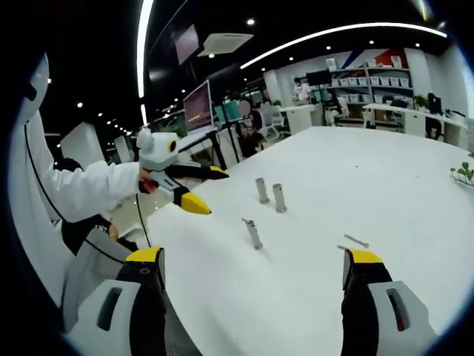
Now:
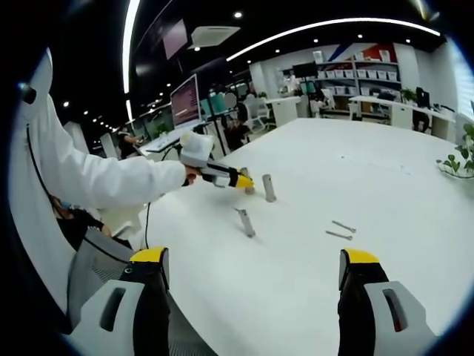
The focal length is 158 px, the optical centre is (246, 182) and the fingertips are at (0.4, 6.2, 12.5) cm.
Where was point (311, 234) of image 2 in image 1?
[321, 248]
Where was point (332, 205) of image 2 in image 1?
[344, 217]
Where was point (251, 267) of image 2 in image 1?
[256, 280]
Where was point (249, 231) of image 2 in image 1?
[256, 243]
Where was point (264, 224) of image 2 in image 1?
[272, 235]
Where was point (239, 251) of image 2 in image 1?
[245, 262]
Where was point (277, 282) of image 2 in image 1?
[281, 297]
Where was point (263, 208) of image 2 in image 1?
[272, 218]
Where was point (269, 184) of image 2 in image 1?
[279, 194]
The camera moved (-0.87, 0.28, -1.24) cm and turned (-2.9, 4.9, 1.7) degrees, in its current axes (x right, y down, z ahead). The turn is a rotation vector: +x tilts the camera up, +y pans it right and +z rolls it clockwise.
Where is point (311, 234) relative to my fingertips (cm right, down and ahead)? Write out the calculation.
In image 1: (321, 248)
Lens distortion: too large to triangulate
Depth by eye ≈ 25.6 cm
Right of the camera ≈ 11.6 cm
Down from the camera ≈ 9.4 cm
Offset = (right, down, depth) - fingertips = (11.6, 9.4, 25.6) - (0.4, 6.2, 12.5) = (11.2, 3.2, 13.1) cm
Between the fingers? no
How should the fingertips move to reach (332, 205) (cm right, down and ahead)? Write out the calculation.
In image 1: (344, 217)
Lens distortion: too large to triangulate
Depth by eye ≈ 30.1 cm
Right of the camera ≈ 18.3 cm
Down from the camera ≈ 4.9 cm
Offset = (right, down, depth) - fingertips = (18.3, 4.9, 30.1) - (0.4, 6.2, 12.5) = (17.9, -1.3, 17.6) cm
Between the fingers? no
